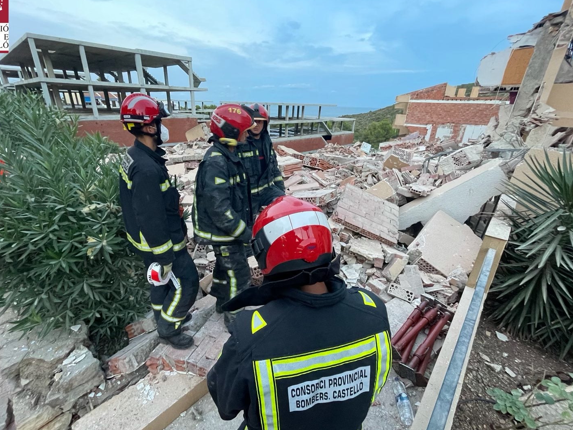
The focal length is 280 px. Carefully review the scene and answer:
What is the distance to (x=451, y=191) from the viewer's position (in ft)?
17.3

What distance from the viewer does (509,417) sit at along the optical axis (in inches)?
92.3

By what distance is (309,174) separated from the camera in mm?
7721

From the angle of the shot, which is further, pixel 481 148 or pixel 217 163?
pixel 481 148

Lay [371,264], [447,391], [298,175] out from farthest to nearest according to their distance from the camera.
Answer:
[298,175]
[371,264]
[447,391]

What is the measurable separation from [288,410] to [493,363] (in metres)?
2.91

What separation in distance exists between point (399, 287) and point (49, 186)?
3985mm

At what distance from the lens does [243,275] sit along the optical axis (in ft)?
9.26

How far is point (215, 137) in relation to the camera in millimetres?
2728

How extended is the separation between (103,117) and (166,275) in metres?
12.3

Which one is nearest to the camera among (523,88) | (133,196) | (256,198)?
(133,196)

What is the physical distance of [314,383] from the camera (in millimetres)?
1037

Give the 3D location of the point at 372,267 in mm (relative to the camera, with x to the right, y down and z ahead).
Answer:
(1304, 804, 4293)

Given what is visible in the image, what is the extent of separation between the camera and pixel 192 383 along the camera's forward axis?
2.37 meters

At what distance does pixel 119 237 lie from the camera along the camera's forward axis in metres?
2.42

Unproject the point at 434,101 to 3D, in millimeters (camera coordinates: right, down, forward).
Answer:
(12884, -9917, 24569)

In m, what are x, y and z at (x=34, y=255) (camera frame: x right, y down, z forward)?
(-2.05, 0.33, 2.18)

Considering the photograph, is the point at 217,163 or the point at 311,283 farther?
the point at 217,163

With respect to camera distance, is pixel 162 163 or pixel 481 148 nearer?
pixel 162 163

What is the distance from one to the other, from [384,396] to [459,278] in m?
2.20

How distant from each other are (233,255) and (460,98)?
28.9 meters

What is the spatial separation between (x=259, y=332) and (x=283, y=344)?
100 millimetres

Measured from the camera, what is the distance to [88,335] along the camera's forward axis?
2637 mm
